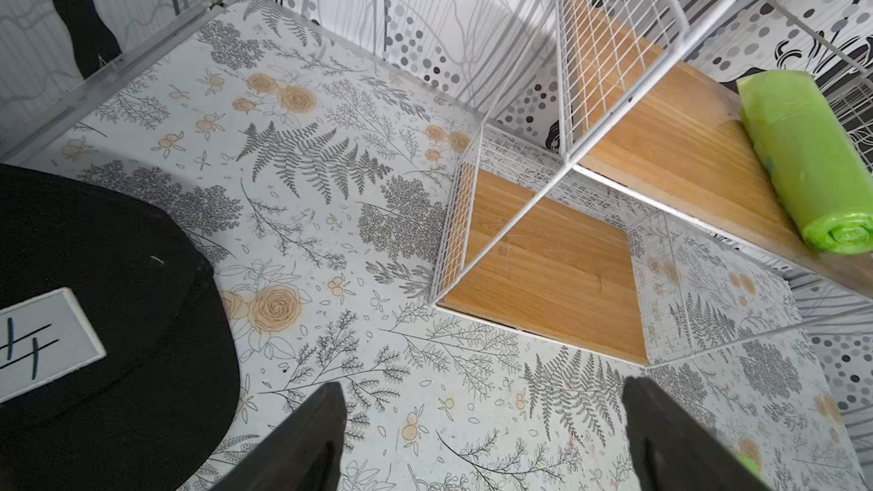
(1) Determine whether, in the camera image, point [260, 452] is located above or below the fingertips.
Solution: Point [260, 452] appears below the fingertips in the camera image.
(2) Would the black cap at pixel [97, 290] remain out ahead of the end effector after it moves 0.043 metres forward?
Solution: yep
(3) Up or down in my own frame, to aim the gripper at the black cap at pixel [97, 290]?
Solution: Move down.
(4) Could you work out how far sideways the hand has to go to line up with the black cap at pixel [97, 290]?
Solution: Looks like 9.3 inches to the left.
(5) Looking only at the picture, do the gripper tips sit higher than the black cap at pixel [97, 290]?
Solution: Nope.
